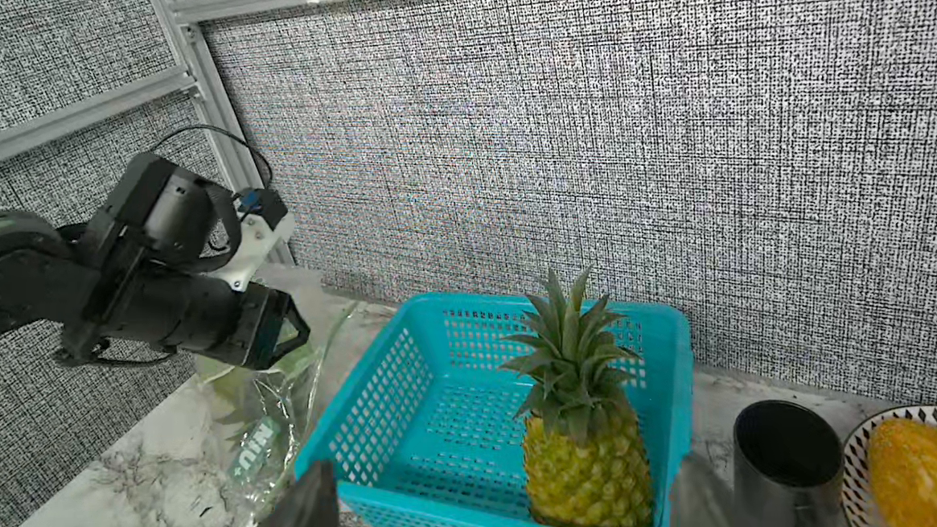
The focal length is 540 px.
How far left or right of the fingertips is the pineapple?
6.1 cm right
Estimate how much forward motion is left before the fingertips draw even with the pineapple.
22.6 cm
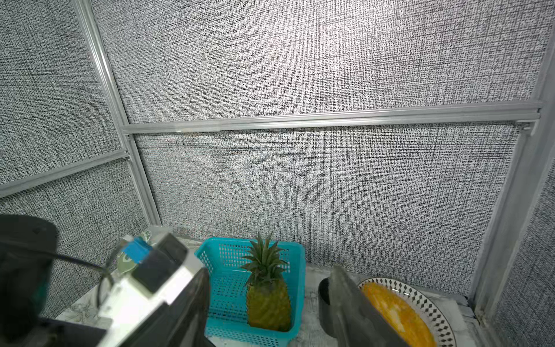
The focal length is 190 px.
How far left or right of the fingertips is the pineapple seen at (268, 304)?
0.6 cm left
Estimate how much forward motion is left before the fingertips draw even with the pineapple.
19.9 cm
